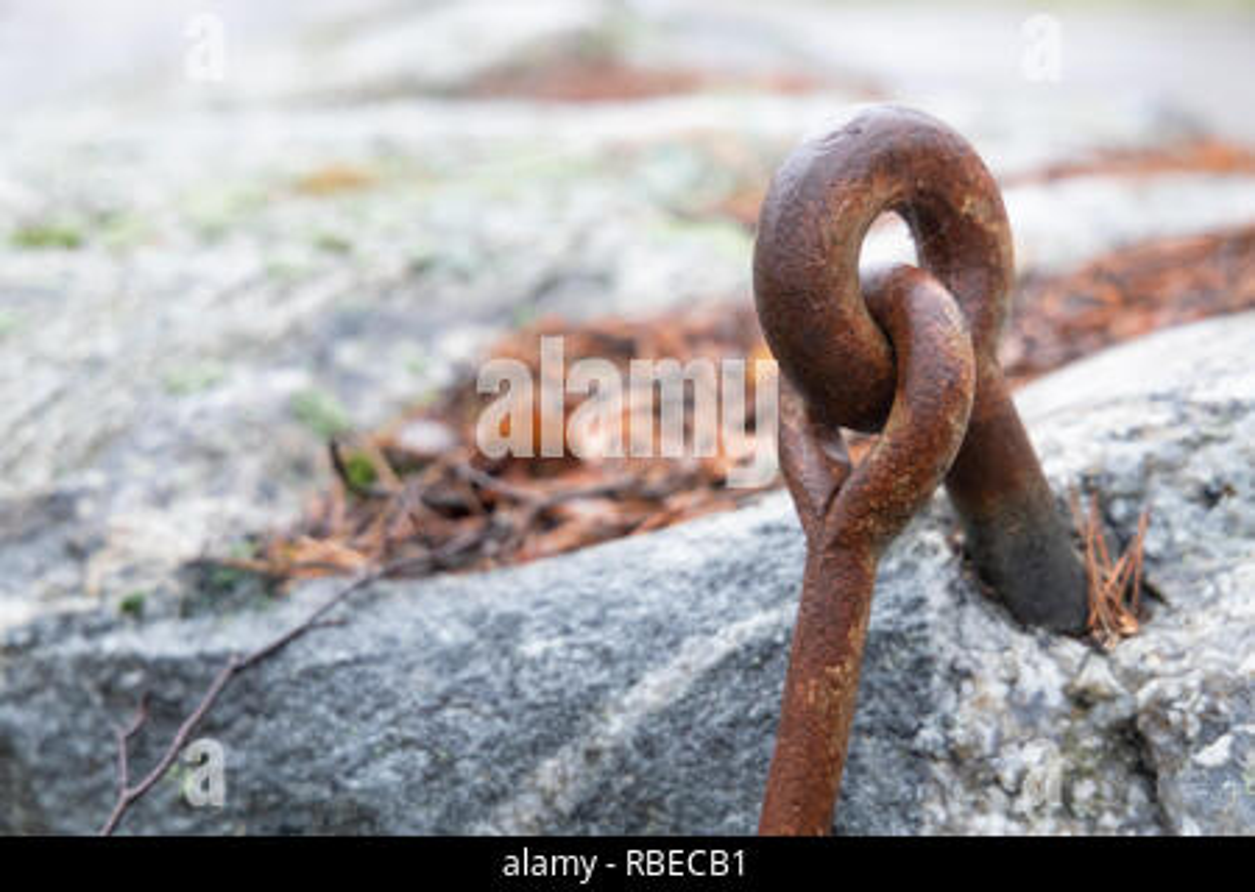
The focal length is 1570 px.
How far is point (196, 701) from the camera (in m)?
0.563
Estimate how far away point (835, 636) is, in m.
0.426
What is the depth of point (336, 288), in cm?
78.8
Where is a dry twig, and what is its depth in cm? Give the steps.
Pixel: (210, 701)
Endpoints: (101, 829), (394, 567)
Size in pixels = √((394 - 101)² + (829 - 567)²) = 393 px
Physical size ≈ 13.0 cm
Depth = focal length × physical size / size in pixels = 1570 × 13.0 / 393 = 51.9 cm
